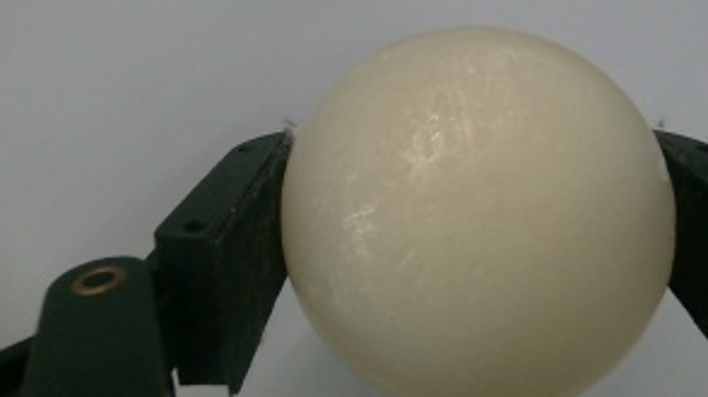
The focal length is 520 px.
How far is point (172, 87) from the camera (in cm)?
18.9
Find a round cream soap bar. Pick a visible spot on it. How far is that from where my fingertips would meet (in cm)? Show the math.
Where the fingertips would meet: at (456, 169), depth ≈ 11.4 cm
Round cream soap bar: at (478, 212), depth ≈ 7.3 cm
Ahead = object depth - fingertip depth = 7.3 - 11.4 = -4.1 cm
Right of the fingertips ≈ 0.0 cm
Down from the fingertips ≈ 0.3 cm
Distance = sqrt(ahead^2 + right^2 + down^2) = sqrt((-4.1)^2 + 0.0^2 + 0.3^2) = 4.1 cm
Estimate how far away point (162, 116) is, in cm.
18.4
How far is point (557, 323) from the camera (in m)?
0.072
